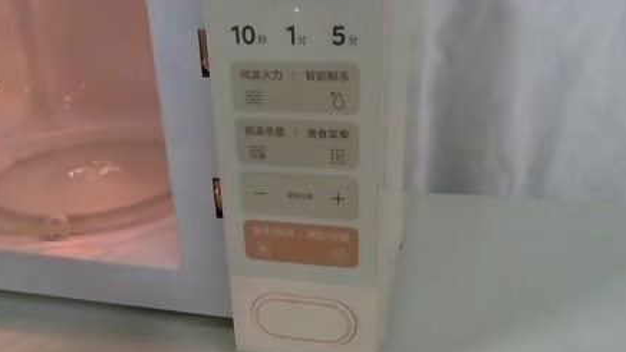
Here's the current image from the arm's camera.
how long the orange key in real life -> 6 centimeters, roughly.
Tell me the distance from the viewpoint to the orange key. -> 29 centimeters.
